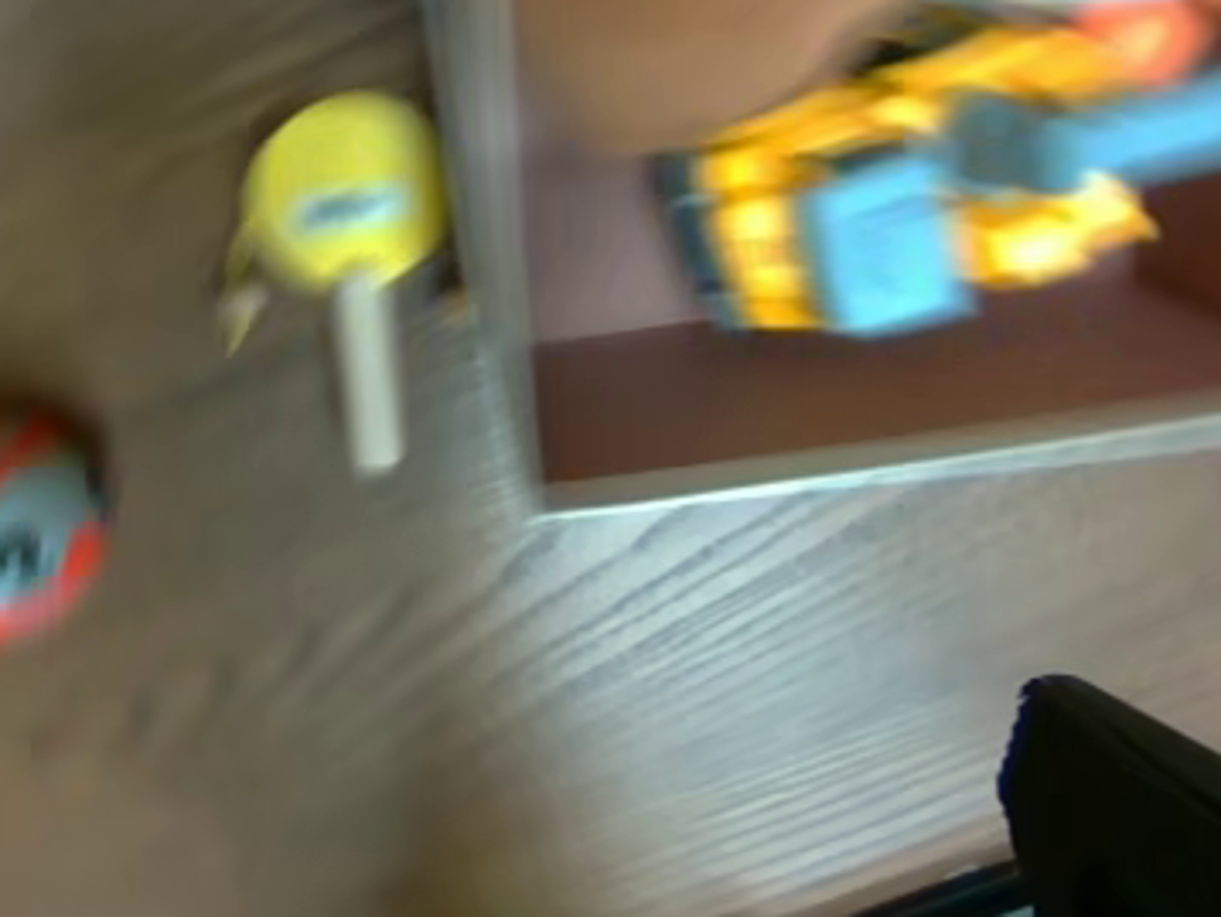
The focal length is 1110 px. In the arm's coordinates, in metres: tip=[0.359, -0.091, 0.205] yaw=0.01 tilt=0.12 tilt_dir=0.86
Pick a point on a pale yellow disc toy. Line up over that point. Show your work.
Pale yellow disc toy: pixel (342, 196)
Spot straight below the gripper: (410, 163)
Offset right in the image ~ -0.017 m
Offset up in the image ~ -0.009 m
Image right, in the arm's axes = (cos(yaw), sin(yaw)) = (cos(0.01), sin(0.01)) = (1.000, 0.010)
Image up, in the arm's axes = (-sin(yaw), cos(yaw)) = (-0.010, 1.000)
Move = offset right * image right + offset up * image up = -0.017 * (1.000, 0.010) + (-0.009) * (-0.010, 1.000) = (-0.017, -0.009) m
Goal = tip + move = (0.359, -0.091) + (-0.017, -0.009) = (0.342, -0.100) m
Length of the move = sqrt((-0.017)**2 + (-0.009)**2) = 0.019 m
Lined up before the move (within 0.02 m)? 0.019 < 0.02, so yes
